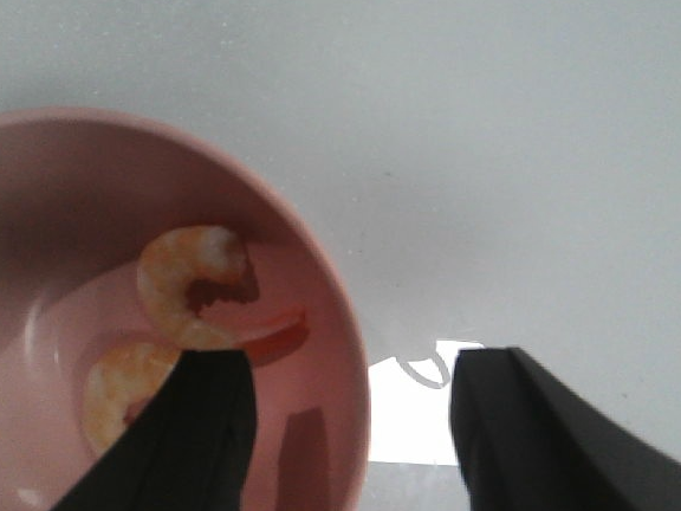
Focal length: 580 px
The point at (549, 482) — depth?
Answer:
8.0 centimeters.
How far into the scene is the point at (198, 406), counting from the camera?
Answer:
9.3 centimeters.
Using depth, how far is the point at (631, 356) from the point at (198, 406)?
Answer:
16.0 centimeters.
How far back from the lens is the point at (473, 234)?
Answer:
19.3 centimeters.
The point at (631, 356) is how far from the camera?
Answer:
19.8 centimeters.
